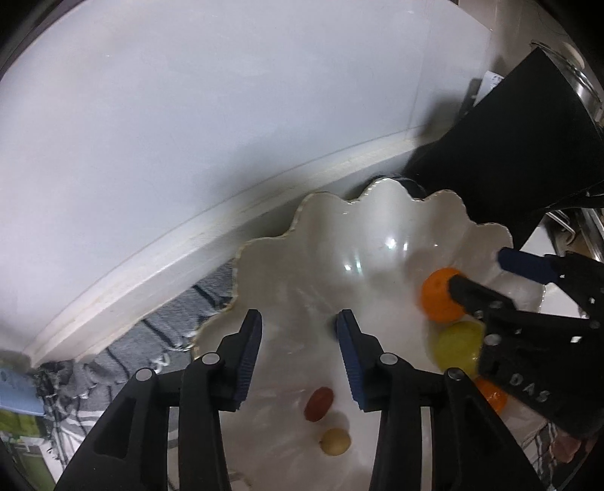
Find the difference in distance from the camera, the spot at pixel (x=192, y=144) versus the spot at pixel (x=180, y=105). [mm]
25
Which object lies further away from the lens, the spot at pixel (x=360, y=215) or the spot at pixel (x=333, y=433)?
spot at pixel (x=360, y=215)
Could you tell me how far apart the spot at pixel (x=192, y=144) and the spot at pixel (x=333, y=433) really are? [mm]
217
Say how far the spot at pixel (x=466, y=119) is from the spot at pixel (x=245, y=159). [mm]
197
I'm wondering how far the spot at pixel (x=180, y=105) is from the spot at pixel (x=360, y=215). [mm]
148
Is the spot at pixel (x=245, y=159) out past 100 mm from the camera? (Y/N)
Y.
